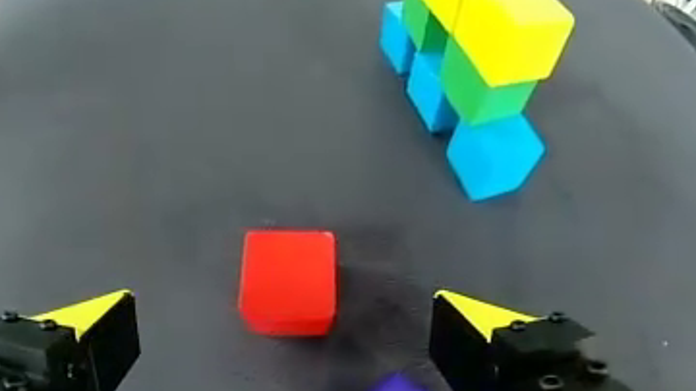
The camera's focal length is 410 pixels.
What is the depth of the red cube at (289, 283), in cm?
12.9
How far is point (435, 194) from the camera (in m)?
0.174
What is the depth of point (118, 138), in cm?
20.0
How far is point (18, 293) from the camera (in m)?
0.149
